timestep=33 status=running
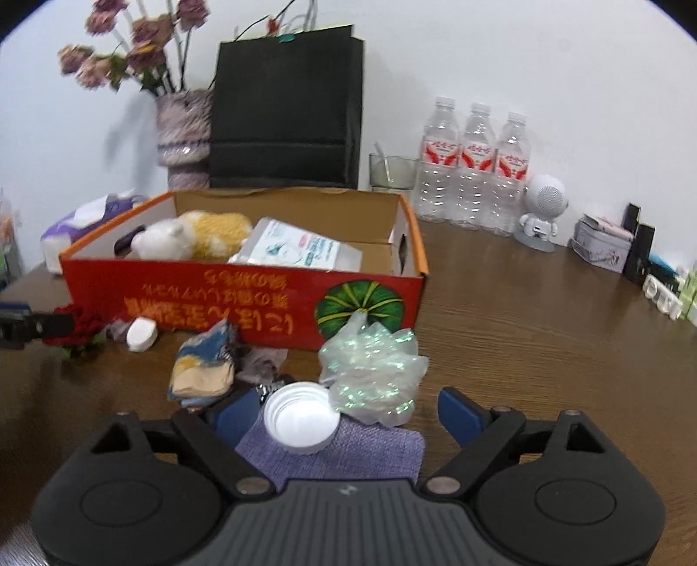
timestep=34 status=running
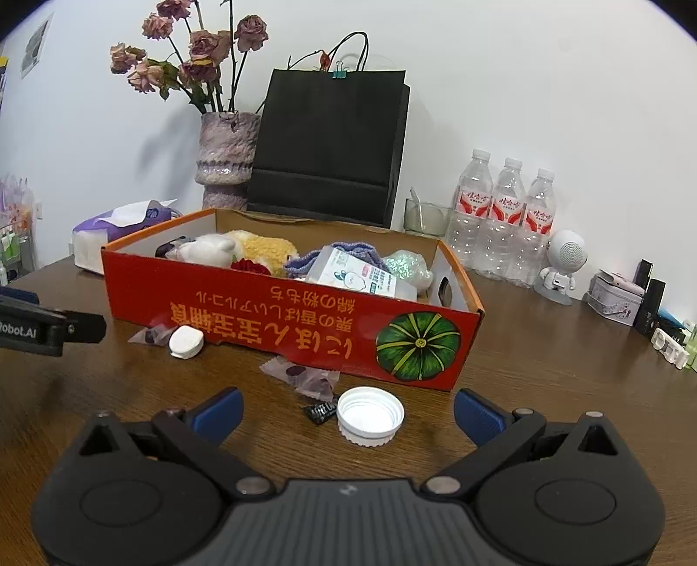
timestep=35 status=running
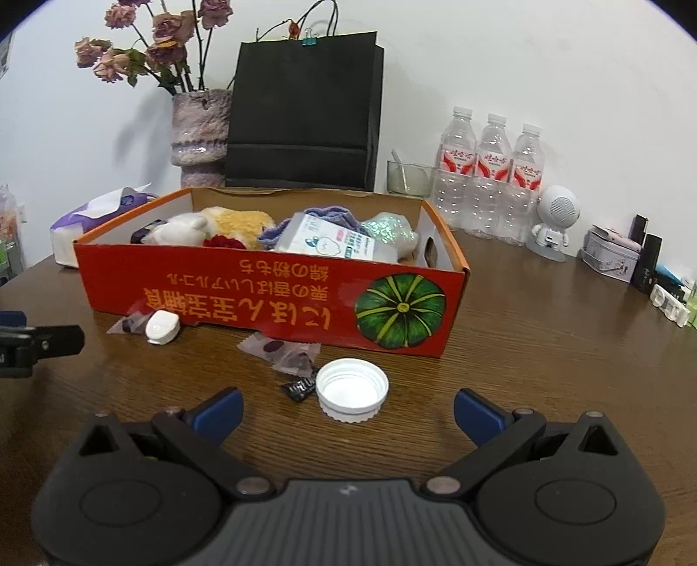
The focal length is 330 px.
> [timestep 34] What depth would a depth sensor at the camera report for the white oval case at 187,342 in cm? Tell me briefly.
Maybe 23.0 cm.
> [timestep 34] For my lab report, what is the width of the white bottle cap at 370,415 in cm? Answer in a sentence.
I'd put it at 4.0 cm.
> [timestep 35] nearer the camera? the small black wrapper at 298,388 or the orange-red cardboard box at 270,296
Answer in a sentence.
The small black wrapper is closest.
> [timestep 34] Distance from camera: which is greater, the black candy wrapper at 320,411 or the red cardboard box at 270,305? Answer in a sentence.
I think the red cardboard box.
